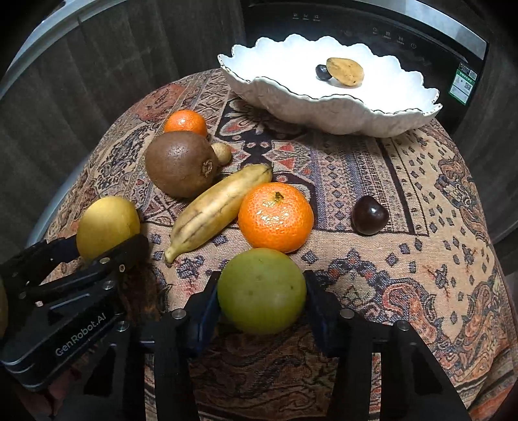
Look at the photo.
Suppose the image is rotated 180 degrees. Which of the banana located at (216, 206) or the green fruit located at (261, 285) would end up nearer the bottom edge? the banana
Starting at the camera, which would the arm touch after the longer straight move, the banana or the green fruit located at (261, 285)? the banana
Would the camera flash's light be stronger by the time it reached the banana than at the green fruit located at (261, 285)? no
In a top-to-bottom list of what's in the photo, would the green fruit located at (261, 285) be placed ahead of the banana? no
